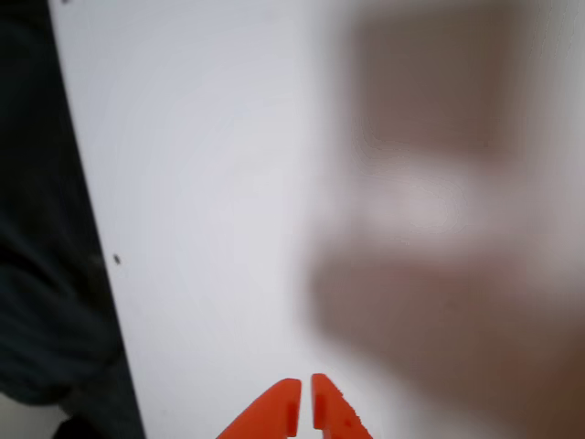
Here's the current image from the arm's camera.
Of the point at <416, 316> and the point at <192, 109>, which is a longer way from the camera? Answer in a sentence.
Of the point at <416, 316> and the point at <192, 109>, the more remote from the camera is the point at <192, 109>.

Estimate depth: the point at <458, 315>. Answer in a sentence.
The point at <458, 315> appears at a camera distance of 9.9 cm.

depth of the point at <87, 139>
Answer in a sentence.
Along the camera's viewing axis, the point at <87, 139> is 18.3 cm out.

Looking at this photo, is the point at <27, 315> or the point at <383, 295> farther from where the picture was taken? Answer in a sentence.
In this photo, of the point at <27, 315> and the point at <383, 295>, the more distant one is the point at <27, 315>.

what depth is the point at <161, 246> at
Answer in a sentence.
The range from the camera to the point at <161, 246> is 17.4 cm.

